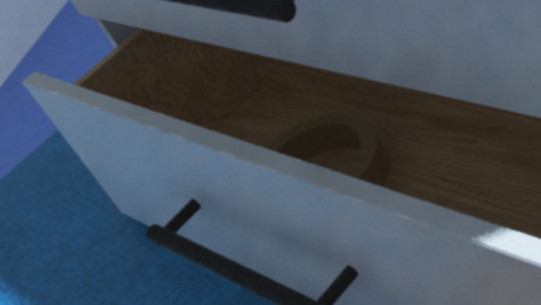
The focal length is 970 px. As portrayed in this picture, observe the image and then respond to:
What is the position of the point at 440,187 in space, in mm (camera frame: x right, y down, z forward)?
(112, 24, 637)

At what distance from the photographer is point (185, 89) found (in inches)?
31.04

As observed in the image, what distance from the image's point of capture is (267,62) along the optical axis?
31.70 inches

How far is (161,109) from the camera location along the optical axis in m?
0.78

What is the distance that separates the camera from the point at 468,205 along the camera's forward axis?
612 millimetres

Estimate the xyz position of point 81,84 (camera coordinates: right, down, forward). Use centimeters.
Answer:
(-13.8, -5.1, 73.1)

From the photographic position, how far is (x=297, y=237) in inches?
21.28

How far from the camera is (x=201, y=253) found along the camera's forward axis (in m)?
0.58

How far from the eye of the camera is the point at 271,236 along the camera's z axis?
571mm

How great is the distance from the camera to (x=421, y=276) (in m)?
0.46

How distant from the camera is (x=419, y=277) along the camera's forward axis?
46.1cm

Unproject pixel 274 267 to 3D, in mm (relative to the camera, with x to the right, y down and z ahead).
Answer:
(3, 71, 610)
